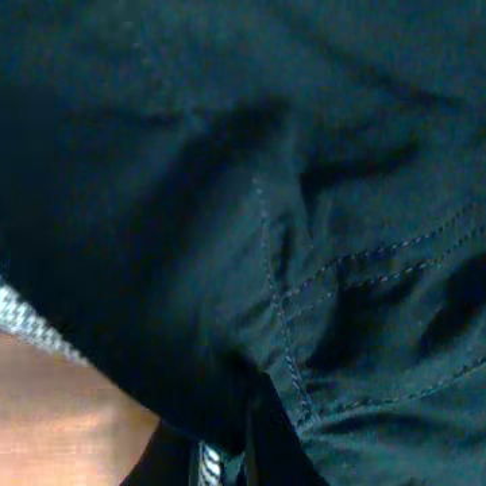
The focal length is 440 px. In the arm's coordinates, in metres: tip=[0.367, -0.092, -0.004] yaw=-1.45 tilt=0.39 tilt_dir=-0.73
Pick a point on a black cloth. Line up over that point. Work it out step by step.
Black cloth: at (315, 193)
Going straight down, the gripper lands at: (224, 399)
Gap right in the picture ~ 0.027 m
Gap up in the picture ~ 0.043 m
Picture right, in the arm's axes = (cos(yaw), sin(yaw)) = (cos(-1.45), sin(-1.45)) = (0.121, -0.993)
Picture up, in the arm's axes = (-sin(yaw), cos(yaw)) = (0.993, 0.121)
Move = gap right * picture right + gap up * picture up = 0.027 * (0.121, -0.993) + 0.043 * (0.993, 0.121) = (0.046, -0.022) m
Goal = tip + move = (0.367, -0.092) + (0.046, -0.022) = (0.413, -0.114) m
Distance to move = sqrt(0.046**2 + (-0.022)**2) = 0.051 m
Lined up before the move (within 0.02 m)? 0.051 >= 0.02, so no
